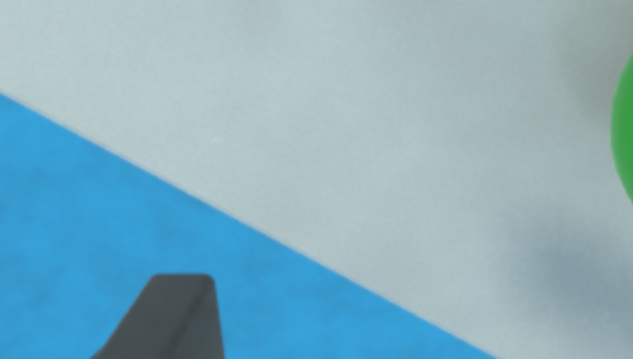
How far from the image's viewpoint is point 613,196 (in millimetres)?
203

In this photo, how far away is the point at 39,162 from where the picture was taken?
1.188m

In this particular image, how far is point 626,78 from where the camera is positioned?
165 mm

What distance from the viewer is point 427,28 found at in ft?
0.614

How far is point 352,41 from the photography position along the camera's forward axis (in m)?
0.189
